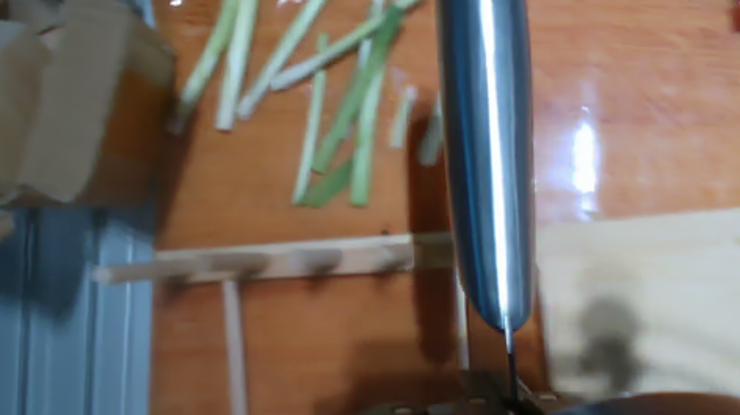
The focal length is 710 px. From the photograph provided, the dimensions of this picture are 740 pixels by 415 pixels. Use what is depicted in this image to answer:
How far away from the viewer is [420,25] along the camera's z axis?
0.407 meters

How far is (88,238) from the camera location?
43.6 centimetres

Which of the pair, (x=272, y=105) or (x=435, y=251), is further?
(x=272, y=105)

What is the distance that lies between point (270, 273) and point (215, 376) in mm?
73

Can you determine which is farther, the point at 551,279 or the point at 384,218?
the point at 384,218

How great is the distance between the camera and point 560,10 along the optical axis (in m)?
0.396

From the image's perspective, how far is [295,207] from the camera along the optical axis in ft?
1.353

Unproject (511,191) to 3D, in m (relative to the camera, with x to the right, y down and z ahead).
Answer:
(0.031, -0.003, 0.154)

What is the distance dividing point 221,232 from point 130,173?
0.061m

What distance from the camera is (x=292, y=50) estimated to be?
417 millimetres

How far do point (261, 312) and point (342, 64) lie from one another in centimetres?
15.1

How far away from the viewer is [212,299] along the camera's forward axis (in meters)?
0.417

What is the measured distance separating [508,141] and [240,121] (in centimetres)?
29.2

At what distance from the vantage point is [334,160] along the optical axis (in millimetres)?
409

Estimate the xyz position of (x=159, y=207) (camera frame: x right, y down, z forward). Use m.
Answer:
(-0.127, 0.000, 0.427)

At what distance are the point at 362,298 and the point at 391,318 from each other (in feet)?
0.065

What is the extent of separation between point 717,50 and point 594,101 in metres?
0.067

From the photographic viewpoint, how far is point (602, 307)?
365 mm

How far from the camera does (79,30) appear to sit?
31.1 centimetres

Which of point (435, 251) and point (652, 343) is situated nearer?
point (652, 343)

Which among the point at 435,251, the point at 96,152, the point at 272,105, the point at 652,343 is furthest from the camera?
the point at 272,105

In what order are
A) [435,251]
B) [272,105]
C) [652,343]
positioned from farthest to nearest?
1. [272,105]
2. [435,251]
3. [652,343]

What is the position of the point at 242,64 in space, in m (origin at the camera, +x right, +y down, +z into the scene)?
(-0.075, -0.083, 0.417)
